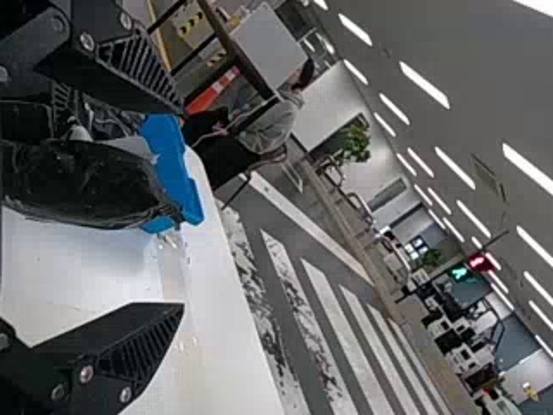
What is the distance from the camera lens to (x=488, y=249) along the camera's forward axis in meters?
6.93

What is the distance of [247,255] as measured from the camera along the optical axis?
2.93 metres

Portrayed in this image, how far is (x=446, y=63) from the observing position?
4311 mm

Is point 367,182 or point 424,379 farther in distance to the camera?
point 367,182

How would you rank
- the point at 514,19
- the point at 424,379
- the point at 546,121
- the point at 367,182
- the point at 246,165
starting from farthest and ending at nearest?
the point at 367,182 > the point at 424,379 > the point at 546,121 > the point at 514,19 > the point at 246,165

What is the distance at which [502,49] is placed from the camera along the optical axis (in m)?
3.21

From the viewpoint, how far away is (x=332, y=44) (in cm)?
643.1

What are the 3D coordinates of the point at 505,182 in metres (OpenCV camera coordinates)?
(3.213, -0.352, 4.950)

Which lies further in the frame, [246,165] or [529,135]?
[529,135]

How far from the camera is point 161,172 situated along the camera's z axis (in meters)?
0.69

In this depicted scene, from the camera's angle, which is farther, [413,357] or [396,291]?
[396,291]

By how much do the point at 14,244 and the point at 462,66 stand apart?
4.65 meters

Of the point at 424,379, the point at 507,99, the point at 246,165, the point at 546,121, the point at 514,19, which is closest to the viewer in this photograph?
the point at 246,165

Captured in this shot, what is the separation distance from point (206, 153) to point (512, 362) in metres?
8.20

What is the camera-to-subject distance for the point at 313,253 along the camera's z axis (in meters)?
4.59

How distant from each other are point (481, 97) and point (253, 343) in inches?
175.87

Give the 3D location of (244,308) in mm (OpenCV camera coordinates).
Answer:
(-55, 178, 670)

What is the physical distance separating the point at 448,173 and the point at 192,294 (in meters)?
6.81

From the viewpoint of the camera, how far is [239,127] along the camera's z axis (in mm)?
2023

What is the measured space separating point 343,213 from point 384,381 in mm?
3119

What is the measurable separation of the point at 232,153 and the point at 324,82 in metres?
4.30

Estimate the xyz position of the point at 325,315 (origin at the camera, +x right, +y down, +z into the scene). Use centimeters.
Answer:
(46.4, 101.0, 347.9)

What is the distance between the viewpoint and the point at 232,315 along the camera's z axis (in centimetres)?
62.3
